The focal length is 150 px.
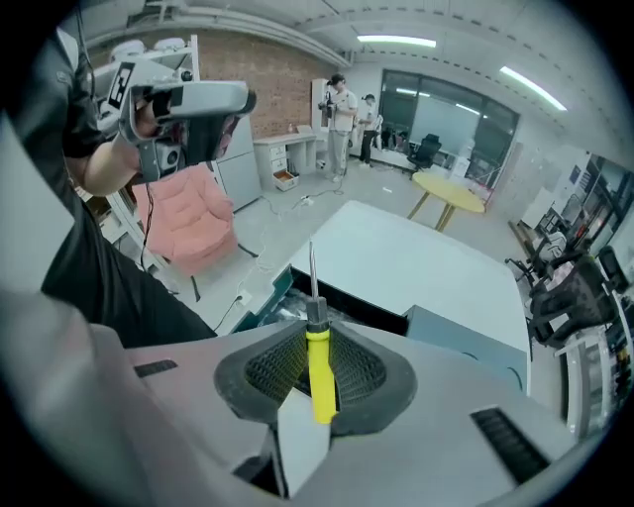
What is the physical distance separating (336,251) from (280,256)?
3.564 feet

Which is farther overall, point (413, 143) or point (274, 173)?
point (413, 143)

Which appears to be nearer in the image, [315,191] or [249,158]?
[249,158]

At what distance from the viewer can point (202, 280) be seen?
1105 millimetres

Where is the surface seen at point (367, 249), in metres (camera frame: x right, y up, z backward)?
(0.113, -0.002, -0.339)

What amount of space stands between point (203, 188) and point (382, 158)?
4236 mm

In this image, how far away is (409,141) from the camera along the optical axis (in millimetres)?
3142

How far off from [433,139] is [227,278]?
4.655 m

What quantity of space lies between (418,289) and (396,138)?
15.492 feet

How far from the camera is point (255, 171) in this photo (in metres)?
1.807

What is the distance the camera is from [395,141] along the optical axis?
333.2 centimetres

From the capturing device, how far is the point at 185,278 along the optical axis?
109.3 cm

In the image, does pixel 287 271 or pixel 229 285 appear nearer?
pixel 287 271

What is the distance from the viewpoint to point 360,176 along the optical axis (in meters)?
2.885

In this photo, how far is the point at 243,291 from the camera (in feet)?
3.518

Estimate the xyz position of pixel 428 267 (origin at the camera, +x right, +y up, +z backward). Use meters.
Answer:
(0.258, -0.046, -0.304)

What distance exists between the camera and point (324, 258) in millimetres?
314

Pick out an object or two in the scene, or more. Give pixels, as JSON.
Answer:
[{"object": "metal shaft", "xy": [312, 269]}, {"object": "yellow handle", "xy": [319, 382]}]
